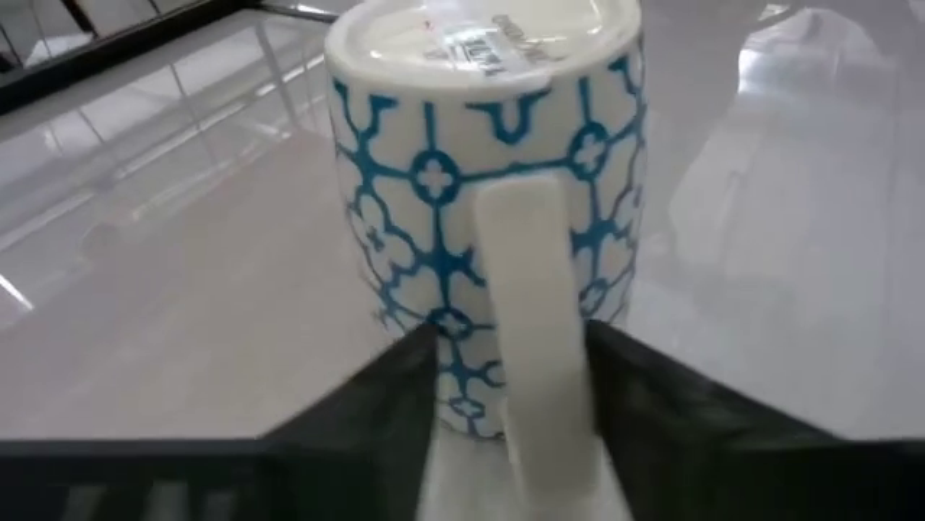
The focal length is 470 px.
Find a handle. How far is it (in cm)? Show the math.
Position in the image: (522, 214)
Opposite edges: (498, 349), (583, 337)
Size in the image = sqrt((583 - 498)**2 + (349 - 337)**2) = 86 px
Actual size ~ 1.7 cm
Distance = focal length * actual size / size in the image = 470 * 1.7 / 86 = 9.3 cm
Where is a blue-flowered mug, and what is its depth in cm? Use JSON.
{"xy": [486, 100], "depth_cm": 8.1}
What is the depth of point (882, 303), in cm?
16.9
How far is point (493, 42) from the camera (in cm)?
9.6
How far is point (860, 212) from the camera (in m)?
0.202
